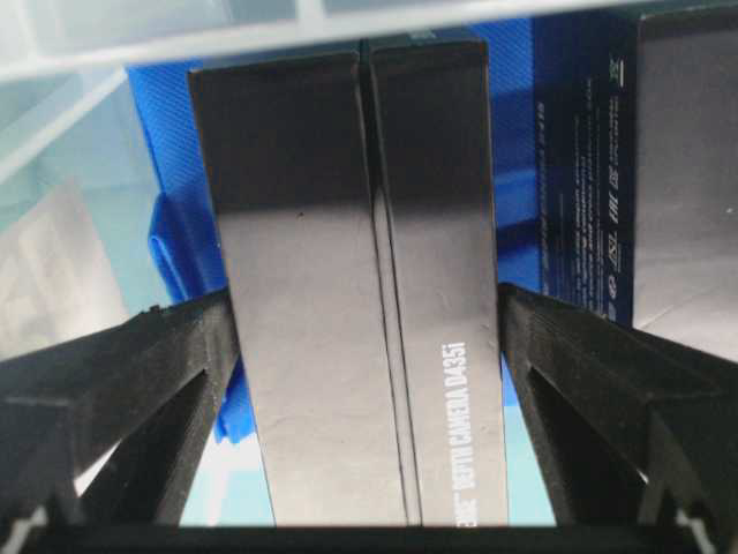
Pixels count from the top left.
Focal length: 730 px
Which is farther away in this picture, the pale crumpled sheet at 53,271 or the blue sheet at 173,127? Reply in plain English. The blue sheet is the more distant one.
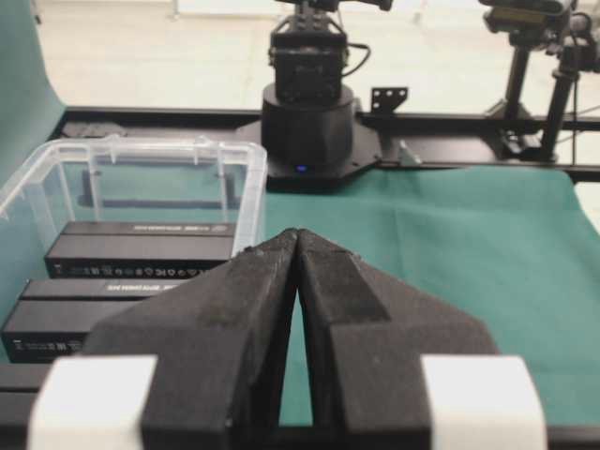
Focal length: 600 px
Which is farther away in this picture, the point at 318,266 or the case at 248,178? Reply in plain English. The case at 248,178 is the more distant one.
